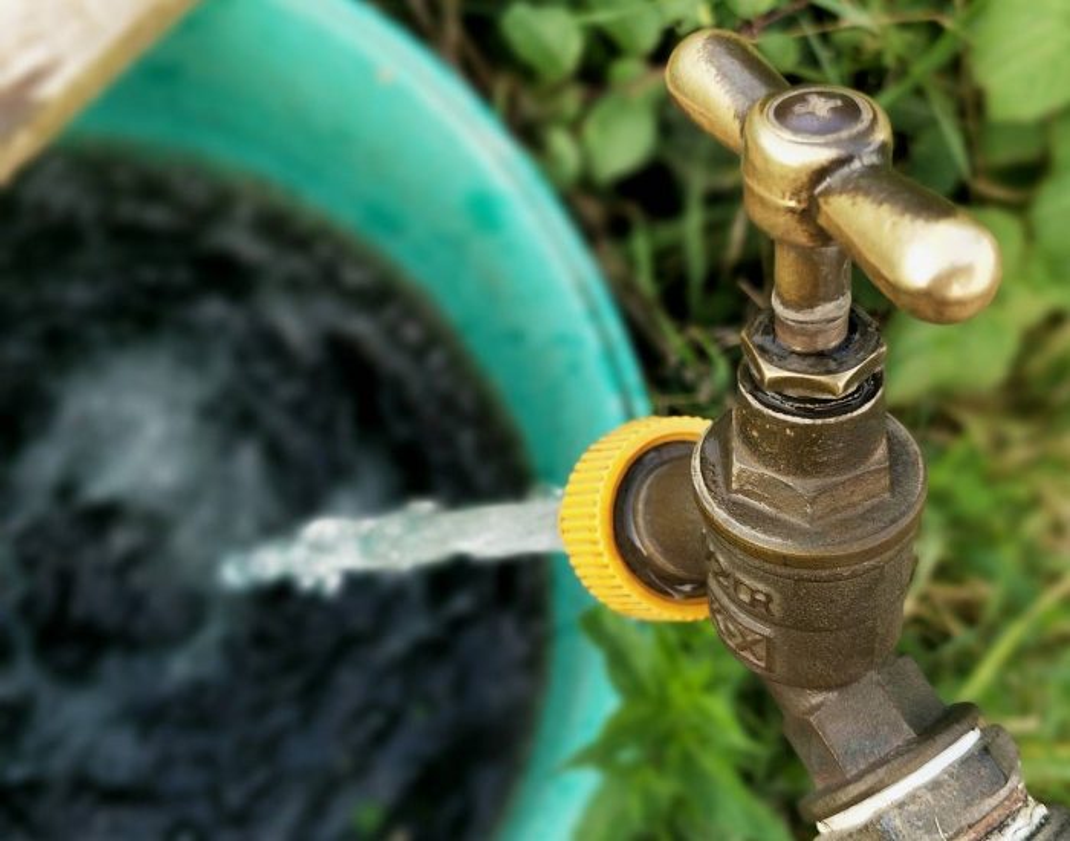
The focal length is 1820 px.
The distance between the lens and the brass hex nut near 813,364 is 27.8 cm.
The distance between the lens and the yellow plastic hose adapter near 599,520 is 34.2 cm.
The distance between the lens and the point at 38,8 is 44.9 cm.
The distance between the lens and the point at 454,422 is 52.6 cm.
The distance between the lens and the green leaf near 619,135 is 48.9 cm.
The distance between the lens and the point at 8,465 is 54.5 cm.
